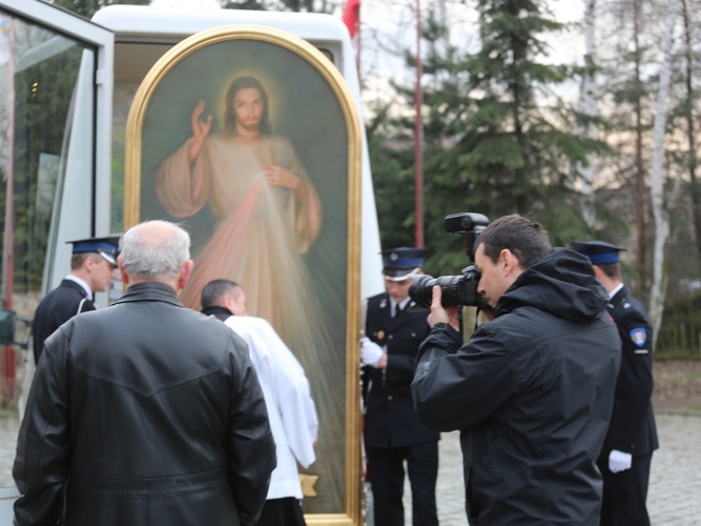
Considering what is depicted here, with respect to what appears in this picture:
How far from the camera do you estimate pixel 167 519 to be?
3.03 meters

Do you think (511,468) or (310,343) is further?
(310,343)

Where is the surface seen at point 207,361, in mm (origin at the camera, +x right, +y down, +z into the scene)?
(-439, 302, 3132)

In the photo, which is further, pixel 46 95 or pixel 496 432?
pixel 46 95

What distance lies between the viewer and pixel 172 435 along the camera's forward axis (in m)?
3.08

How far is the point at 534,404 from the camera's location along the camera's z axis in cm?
312

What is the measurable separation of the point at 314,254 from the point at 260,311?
1.55ft

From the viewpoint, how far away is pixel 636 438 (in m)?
5.48

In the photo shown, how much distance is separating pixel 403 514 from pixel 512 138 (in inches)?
488

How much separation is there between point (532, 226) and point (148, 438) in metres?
1.40

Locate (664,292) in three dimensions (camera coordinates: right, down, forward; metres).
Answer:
(6.61, 0.63, 21.60)

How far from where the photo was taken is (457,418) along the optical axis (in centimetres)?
318

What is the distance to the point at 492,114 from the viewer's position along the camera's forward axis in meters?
17.6

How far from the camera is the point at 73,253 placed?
18.0 ft

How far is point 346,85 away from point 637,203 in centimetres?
1787

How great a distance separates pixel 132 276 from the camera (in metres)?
3.26

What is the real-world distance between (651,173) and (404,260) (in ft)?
57.2

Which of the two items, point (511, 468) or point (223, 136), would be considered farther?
point (223, 136)

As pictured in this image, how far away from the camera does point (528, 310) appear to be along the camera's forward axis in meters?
3.21

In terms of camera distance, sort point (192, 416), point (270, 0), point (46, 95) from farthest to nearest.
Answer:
point (270, 0) → point (46, 95) → point (192, 416)

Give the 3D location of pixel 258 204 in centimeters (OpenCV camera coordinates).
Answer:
(-54, -34, 599)

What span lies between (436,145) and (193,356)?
59.6 ft

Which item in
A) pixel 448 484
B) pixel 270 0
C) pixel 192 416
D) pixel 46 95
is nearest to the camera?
pixel 192 416
